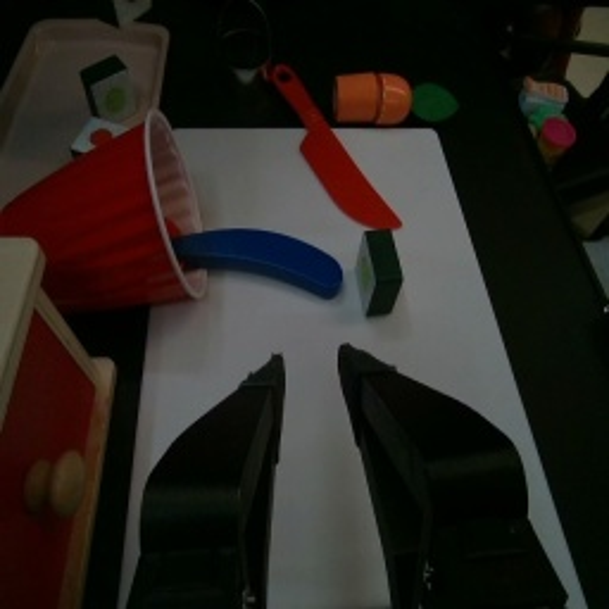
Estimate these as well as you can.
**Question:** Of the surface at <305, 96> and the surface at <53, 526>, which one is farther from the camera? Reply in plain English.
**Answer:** The surface at <305, 96> is deeper.

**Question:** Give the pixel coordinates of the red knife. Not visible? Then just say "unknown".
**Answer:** <338, 174>

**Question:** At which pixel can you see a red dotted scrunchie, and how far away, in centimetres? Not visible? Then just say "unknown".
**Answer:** unknown

